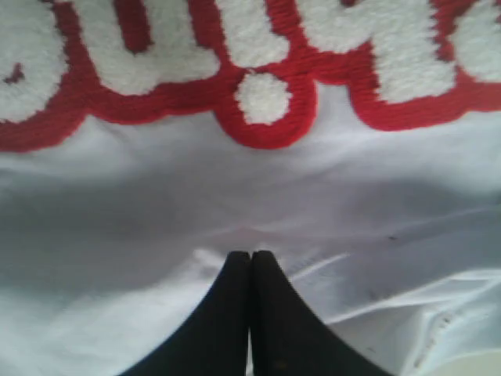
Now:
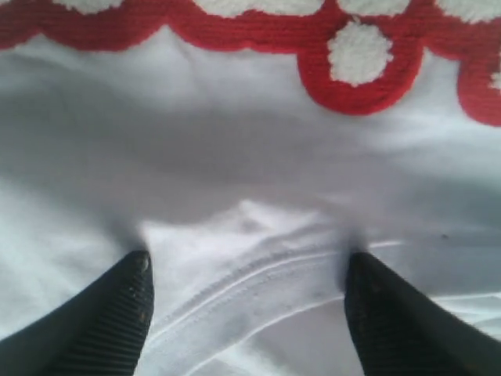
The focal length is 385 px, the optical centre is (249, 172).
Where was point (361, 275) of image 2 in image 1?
on the gripper
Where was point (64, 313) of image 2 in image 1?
on the gripper
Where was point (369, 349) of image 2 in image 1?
on the gripper
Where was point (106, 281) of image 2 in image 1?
on the gripper
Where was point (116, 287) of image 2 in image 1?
on the gripper
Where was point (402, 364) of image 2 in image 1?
on the gripper
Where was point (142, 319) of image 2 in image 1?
on the gripper
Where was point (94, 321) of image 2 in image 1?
on the gripper
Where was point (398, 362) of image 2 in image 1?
on the gripper
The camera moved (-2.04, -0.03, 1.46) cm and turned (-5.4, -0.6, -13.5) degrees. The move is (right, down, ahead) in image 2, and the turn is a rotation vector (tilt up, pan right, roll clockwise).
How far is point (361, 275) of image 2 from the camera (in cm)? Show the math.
Same point in image 1: it moves with the camera, so can't triangulate
Depth ≈ 10.5 cm
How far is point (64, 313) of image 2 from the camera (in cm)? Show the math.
Same point in image 1: it moves with the camera, so can't triangulate
Depth ≈ 8.0 cm
